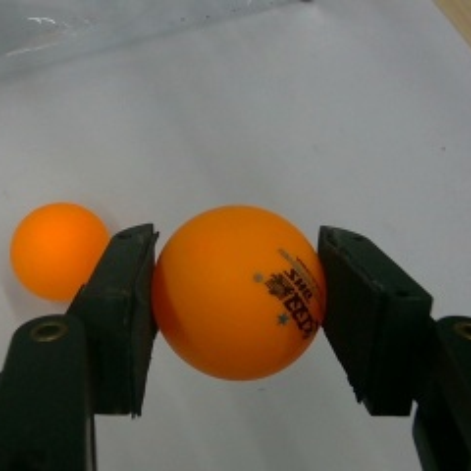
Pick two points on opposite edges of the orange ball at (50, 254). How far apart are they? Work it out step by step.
Real size ≈ 3.7 cm
Edges: (31, 291), (77, 207)
Size in the image = √((77 - 31)² + (291 - 207)²) = 96 px
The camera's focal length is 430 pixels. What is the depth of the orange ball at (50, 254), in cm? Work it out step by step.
Depth = focal length · real size / size in the image = 430 · 3.7 / 96 = 16.6 cm
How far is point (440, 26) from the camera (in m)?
0.28
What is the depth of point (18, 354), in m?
0.06
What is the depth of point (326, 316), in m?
0.09
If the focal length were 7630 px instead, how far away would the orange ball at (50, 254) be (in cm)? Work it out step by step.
Depth = focal length · real size / size in the image = 7630 · 3.7 / 96 = 294.1 cm
